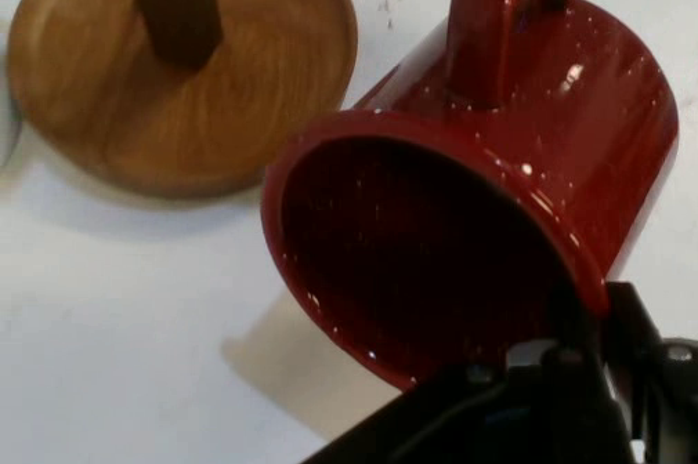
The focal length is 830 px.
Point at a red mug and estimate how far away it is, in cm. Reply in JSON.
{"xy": [467, 216], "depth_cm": 24.6}
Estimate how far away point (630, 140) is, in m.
0.194
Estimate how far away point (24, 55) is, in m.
0.359
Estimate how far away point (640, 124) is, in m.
0.200
